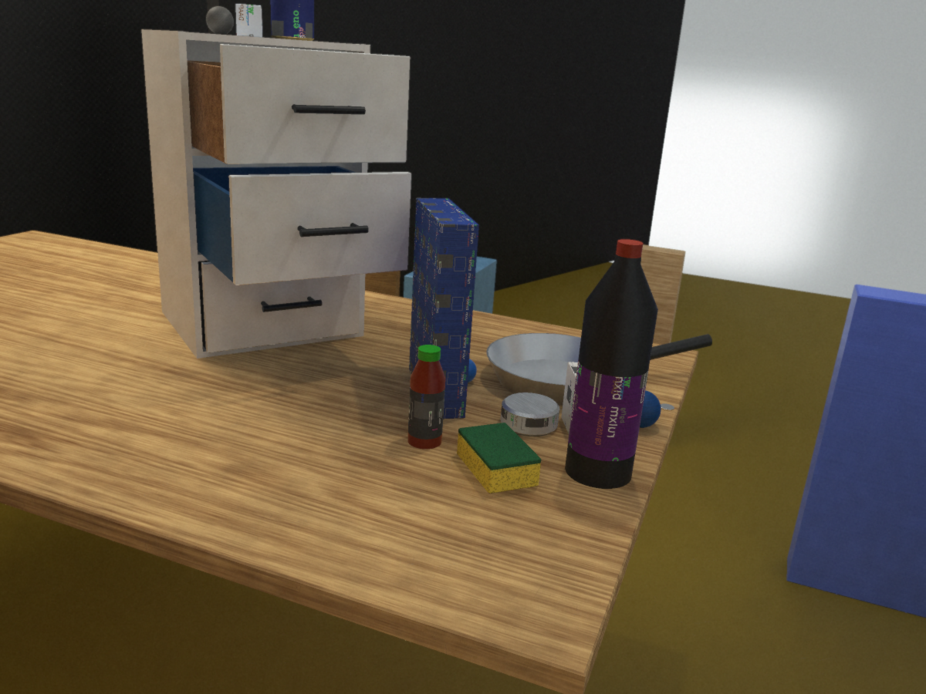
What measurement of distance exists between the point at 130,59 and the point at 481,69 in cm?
191.6

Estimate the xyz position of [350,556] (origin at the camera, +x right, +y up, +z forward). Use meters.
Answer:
(-0.119, -0.223, 0.836)

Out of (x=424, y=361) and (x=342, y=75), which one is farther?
(x=342, y=75)

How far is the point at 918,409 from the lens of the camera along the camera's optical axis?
76.81 inches

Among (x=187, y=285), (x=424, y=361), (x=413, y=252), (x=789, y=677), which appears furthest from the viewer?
(x=413, y=252)

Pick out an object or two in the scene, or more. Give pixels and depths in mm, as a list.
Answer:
- box (248,20): 1225 mm
- can (530,414): 1117 mm

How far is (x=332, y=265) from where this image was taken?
3.894 feet

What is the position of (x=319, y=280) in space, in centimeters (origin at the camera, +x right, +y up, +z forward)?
(-25.3, 11.7, 138.1)

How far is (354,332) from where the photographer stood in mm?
1453

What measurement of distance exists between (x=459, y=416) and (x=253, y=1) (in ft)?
5.928

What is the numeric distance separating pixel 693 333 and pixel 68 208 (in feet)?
10.051

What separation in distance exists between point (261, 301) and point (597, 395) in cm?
64.5

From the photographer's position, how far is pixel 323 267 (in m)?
1.181

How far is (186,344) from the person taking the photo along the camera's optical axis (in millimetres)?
1380

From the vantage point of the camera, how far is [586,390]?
973 mm

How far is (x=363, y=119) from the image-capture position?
45.53 inches

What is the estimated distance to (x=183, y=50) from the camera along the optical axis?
1157 mm

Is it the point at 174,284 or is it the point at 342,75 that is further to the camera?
the point at 174,284
